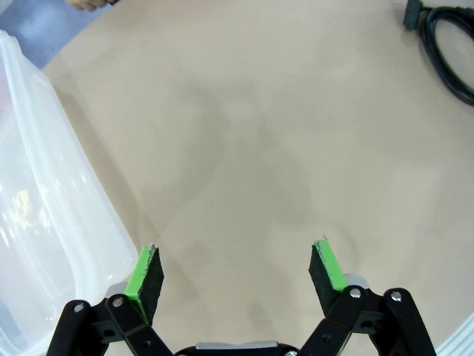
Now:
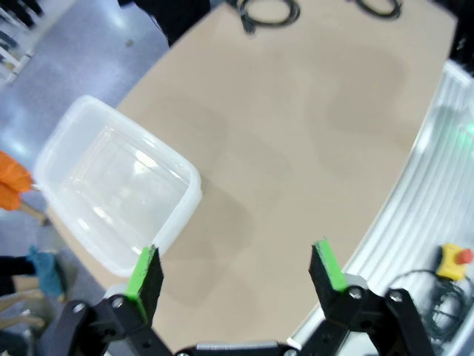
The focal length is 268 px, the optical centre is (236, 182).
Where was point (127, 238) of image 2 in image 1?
[28, 272]
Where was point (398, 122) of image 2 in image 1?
out of view
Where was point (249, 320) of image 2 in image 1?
out of view
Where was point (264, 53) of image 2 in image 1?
[342, 15]
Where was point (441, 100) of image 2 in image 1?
out of view
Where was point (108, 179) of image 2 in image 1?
[21, 167]
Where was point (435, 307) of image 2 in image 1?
out of view
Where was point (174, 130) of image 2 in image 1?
[127, 114]
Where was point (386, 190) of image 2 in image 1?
[441, 339]
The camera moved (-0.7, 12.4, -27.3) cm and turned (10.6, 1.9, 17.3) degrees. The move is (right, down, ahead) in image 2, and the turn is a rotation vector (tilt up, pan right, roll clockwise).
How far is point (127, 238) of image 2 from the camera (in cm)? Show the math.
In image 1: (28, 272)
Lens distortion: too large to triangulate
Depth by eye: about 48.8 cm
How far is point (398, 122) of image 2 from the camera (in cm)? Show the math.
In image 1: out of view, so can't triangulate
Depth by eye: about 48.4 cm
